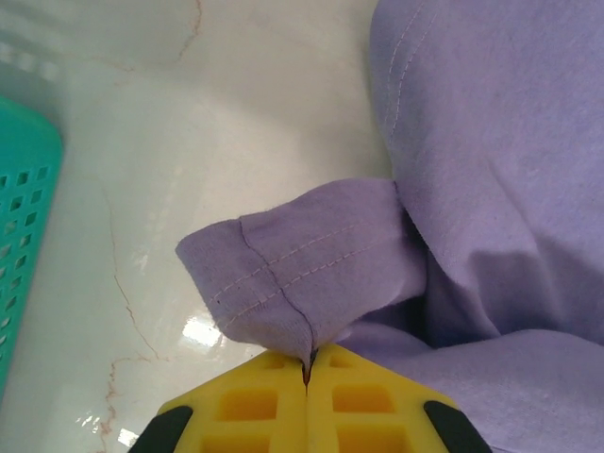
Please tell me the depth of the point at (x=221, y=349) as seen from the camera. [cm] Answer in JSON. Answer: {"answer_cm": 18.6}
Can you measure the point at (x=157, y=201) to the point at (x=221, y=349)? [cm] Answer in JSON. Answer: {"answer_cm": 7.9}
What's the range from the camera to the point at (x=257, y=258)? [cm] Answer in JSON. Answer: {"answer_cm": 8.8}
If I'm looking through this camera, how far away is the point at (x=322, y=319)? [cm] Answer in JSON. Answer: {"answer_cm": 8.5}
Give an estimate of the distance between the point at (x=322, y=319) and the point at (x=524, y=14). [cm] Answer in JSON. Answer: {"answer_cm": 14.9}
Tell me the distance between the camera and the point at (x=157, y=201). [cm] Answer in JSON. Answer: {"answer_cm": 17.3}
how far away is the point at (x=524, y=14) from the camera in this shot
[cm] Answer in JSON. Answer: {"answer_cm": 14.7}
